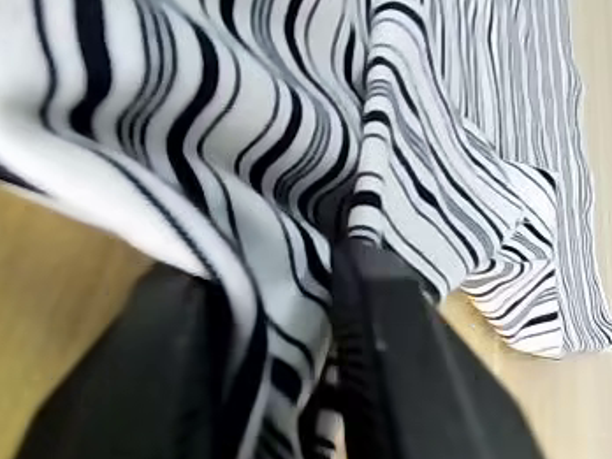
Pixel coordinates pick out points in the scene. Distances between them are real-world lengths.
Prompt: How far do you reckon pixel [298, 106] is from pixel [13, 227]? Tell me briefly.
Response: Approximately 2.5 inches.

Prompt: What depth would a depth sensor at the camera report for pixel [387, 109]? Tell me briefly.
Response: Its depth is about 5.9 inches.

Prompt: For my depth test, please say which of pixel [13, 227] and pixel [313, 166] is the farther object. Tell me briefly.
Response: Pixel [313, 166] is more distant.

